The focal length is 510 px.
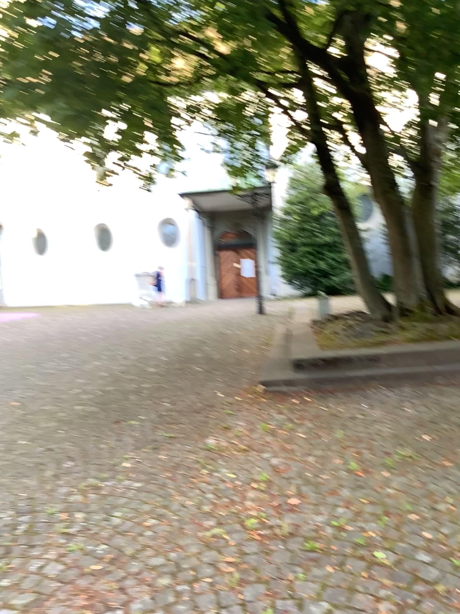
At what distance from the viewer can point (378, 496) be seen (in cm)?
272

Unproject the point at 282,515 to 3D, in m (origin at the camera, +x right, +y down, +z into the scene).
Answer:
(0.28, 1.11, 2.62)

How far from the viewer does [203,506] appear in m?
2.81

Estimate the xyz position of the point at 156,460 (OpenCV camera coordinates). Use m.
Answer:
(-0.51, 1.11, 3.53)

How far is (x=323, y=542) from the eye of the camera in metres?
2.34

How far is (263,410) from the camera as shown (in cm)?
458

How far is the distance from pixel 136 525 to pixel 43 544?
46cm

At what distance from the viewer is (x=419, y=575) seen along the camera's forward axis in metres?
2.02

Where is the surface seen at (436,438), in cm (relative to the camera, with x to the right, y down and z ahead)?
(142, 95, 349)

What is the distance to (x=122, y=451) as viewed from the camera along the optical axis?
3756mm

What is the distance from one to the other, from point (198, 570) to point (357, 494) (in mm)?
1025

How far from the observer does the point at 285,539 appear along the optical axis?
2.39m

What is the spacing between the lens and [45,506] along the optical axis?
2.96 meters

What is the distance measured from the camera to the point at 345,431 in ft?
12.5
